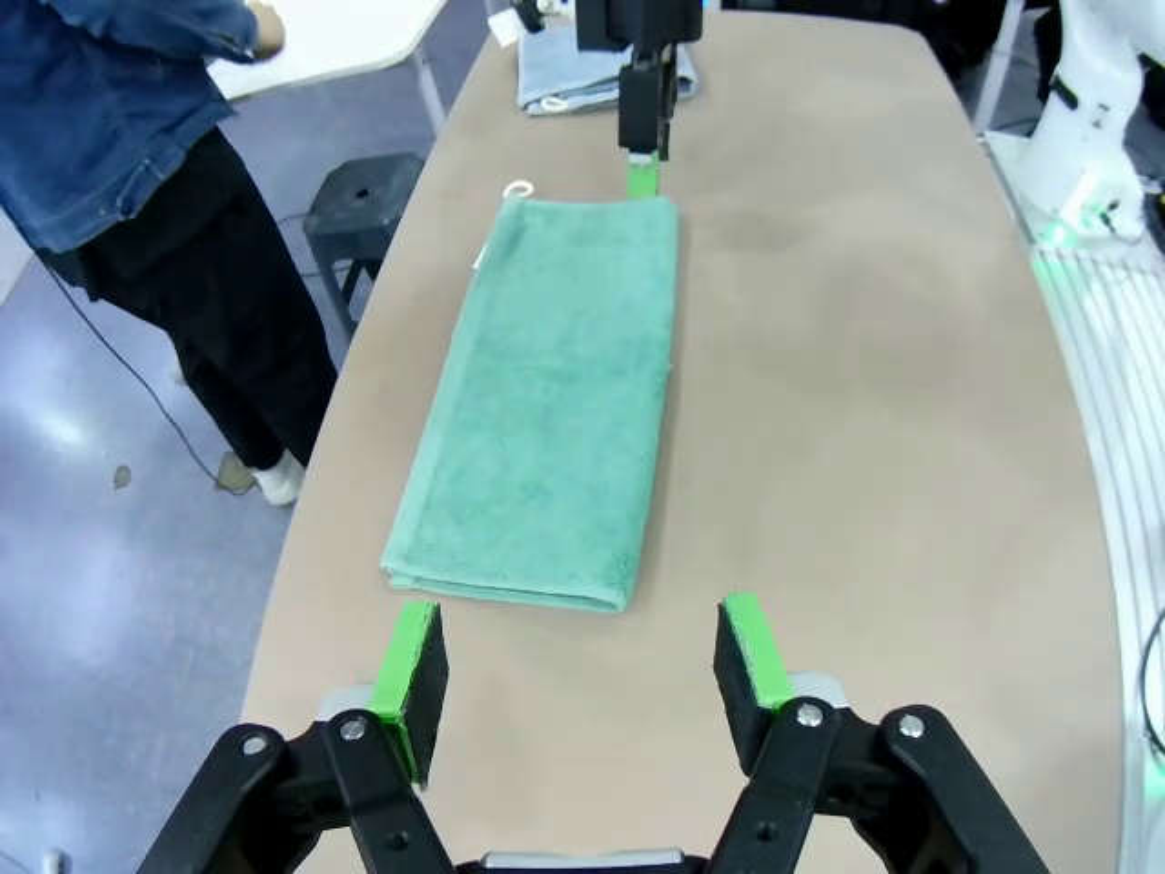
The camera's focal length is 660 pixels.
Quick check: the green towel at (x=528, y=492) wider than 100 mm?
Answer:
Yes.
Measure how far the light blue towel at (x=568, y=73) and the green towel at (x=528, y=492) are from each other. [millimetres] No need to be exact.
Answer:
Approximately 509 mm.
